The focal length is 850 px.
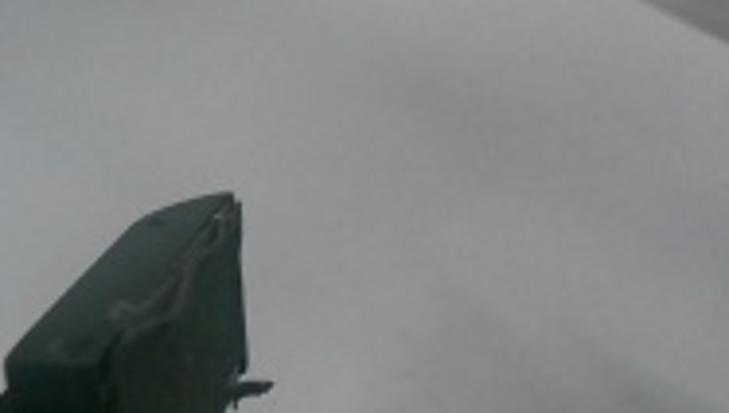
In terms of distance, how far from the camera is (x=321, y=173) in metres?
0.155

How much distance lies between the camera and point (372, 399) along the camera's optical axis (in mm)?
131

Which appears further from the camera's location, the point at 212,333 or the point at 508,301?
the point at 508,301

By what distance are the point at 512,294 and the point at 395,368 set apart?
23 millimetres

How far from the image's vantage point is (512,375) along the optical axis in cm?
13.0

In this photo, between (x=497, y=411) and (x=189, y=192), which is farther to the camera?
(x=189, y=192)

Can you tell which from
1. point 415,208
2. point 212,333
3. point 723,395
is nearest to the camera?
point 212,333

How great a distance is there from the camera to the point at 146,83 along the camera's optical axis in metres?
0.173

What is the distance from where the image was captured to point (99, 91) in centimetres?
17.3

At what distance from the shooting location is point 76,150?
16.5cm

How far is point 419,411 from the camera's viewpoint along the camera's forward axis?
0.129 metres

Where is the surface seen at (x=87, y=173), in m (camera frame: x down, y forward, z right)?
(-0.006, 0.161, -0.050)

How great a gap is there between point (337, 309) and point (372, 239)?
0.047ft

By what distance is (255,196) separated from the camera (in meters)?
0.154

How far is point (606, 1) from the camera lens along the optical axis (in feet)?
0.568

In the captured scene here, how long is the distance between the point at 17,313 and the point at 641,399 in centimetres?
10.2

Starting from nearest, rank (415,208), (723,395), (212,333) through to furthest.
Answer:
(212,333) → (723,395) → (415,208)

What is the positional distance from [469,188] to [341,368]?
40mm

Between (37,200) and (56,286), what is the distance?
0.019 m

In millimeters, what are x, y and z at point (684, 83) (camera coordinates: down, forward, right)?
(-24, 159, 62)

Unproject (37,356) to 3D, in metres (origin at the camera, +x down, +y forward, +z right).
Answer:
(0.011, 0.067, -0.025)

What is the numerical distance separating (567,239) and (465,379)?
31 mm

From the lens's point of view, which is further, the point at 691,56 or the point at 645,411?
the point at 691,56
